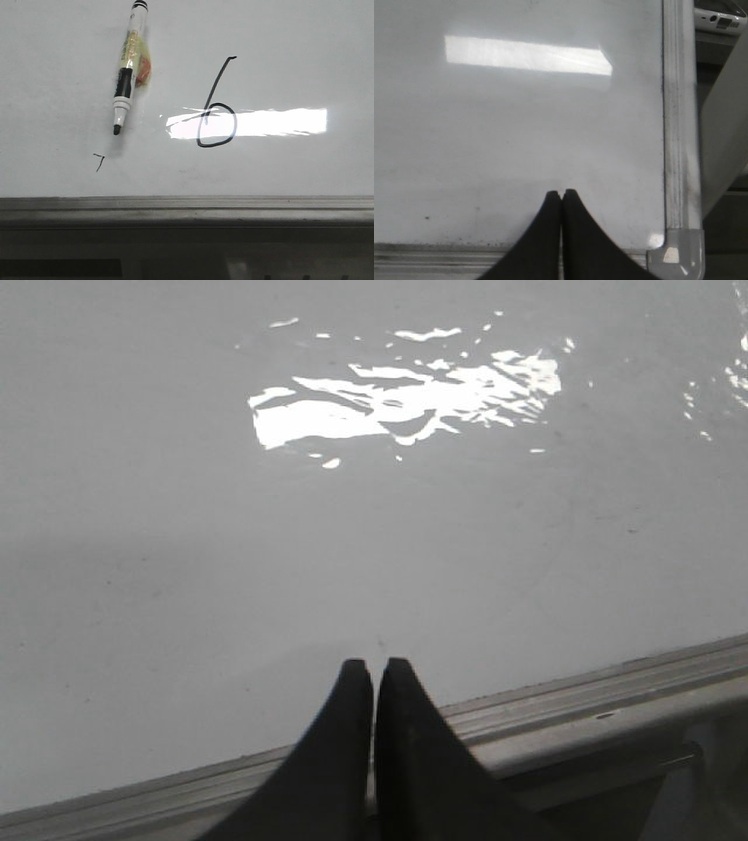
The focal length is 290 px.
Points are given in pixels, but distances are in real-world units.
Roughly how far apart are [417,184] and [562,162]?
0.247 ft

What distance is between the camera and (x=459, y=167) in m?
0.150

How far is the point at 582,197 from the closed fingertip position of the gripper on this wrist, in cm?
4.5

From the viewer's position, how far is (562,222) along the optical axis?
9.2 centimetres

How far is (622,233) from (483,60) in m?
0.126

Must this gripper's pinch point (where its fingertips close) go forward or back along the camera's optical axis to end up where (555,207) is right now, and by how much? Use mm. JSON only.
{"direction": "back", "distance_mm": 21}

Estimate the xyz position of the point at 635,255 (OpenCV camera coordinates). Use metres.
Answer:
(0.040, 0.068, 0.159)

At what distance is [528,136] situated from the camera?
162 millimetres

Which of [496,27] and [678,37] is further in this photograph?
[678,37]

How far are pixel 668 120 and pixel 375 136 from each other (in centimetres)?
16.8

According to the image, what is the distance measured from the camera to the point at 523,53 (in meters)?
0.172

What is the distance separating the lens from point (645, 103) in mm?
185

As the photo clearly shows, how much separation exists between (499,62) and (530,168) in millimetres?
64

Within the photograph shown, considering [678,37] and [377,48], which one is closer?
[377,48]

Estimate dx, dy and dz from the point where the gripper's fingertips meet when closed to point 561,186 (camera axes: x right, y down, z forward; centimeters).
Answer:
(-0.2, -0.2, 4.3)

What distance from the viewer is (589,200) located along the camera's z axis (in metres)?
0.162

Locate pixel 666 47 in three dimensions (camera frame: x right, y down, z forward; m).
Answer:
(0.071, -0.060, 0.200)

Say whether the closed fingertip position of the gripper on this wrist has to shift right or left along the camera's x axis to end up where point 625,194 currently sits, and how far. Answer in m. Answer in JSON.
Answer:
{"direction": "right", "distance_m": 0.036}

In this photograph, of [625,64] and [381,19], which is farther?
[625,64]

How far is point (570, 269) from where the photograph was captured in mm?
75

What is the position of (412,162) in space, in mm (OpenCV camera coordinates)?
(-76, 15, 145)

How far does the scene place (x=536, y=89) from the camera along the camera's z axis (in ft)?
0.555

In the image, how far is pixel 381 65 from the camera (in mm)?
151

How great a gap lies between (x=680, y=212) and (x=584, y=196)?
0.198ft

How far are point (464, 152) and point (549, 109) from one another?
53 millimetres
